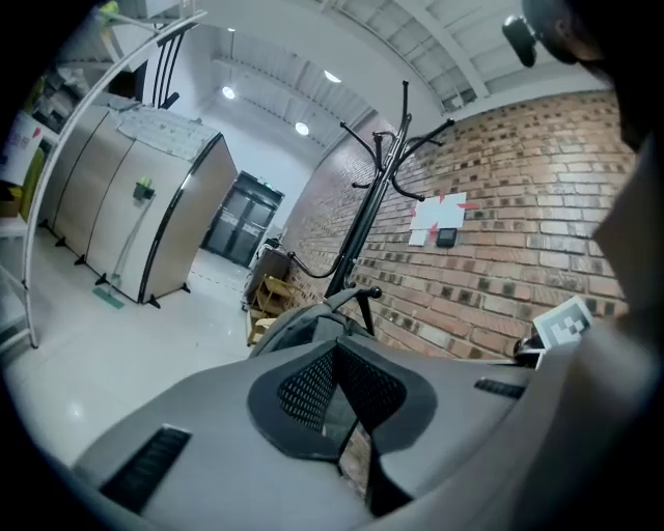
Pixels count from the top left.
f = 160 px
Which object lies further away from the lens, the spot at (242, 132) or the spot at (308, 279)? the spot at (242, 132)
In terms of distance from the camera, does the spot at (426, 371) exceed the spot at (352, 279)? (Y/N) N
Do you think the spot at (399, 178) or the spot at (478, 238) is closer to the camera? the spot at (478, 238)
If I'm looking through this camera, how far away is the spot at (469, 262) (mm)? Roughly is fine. approximately 495 mm
